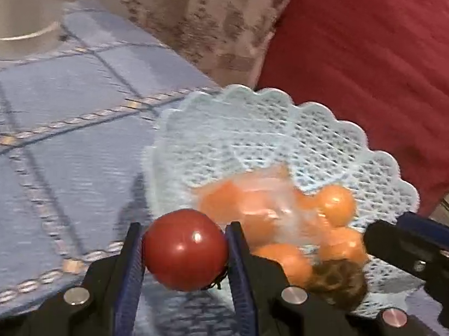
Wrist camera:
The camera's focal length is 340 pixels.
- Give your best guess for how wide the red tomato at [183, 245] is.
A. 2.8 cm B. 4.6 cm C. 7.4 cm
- A.
